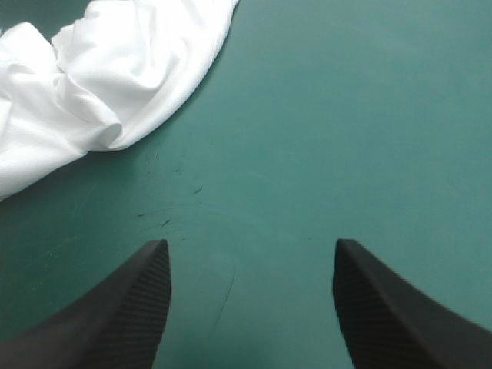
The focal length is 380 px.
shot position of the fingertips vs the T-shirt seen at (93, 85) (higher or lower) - lower
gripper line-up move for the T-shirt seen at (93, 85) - left: 10.7 centimetres / up: 3.2 centimetres
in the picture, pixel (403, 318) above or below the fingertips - below
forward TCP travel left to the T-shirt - 16.3 centimetres
